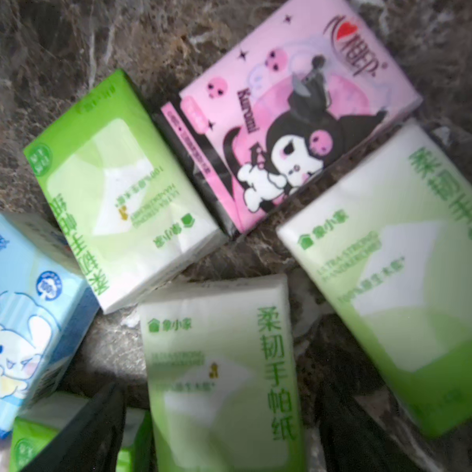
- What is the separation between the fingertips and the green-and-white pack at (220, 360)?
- 1.6 cm
